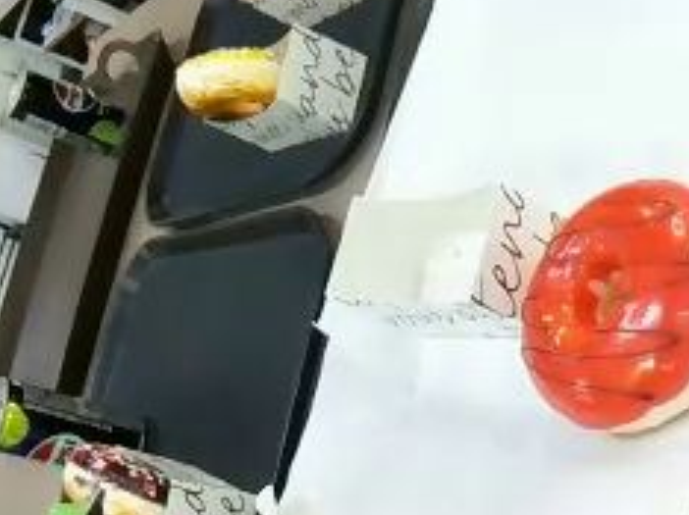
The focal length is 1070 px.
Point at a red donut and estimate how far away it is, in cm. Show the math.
Location: (631, 301)
Opposite edges: (630, 183), (630, 431)
Apparent size = 431 - 183 = 248 px
True size: about 9.0 cm
Distance = focal length * true size / apparent size = 1070 * 9.0 / 248 = 38.8 cm
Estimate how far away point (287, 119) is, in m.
0.657
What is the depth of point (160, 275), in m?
0.830
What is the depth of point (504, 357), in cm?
43.2
